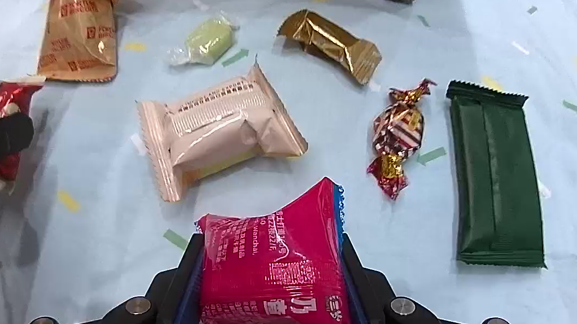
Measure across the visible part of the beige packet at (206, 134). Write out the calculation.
Actual size: about 5.8 cm
Endpoints: (148, 154), (285, 109)
Apparent size = sqrt((285 - 148)^2 + (154 - 109)^2) = 144 px
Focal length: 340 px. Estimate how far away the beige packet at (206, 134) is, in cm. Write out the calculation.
Depth = focal length * actual size / apparent size = 340 * 5.8 / 144 = 13.7 cm
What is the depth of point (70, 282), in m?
0.128
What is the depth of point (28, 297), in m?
0.124
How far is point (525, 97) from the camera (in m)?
0.142
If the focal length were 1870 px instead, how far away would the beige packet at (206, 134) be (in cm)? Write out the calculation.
Depth = focal length * actual size / apparent size = 1870 * 5.8 / 144 = 75.3 cm
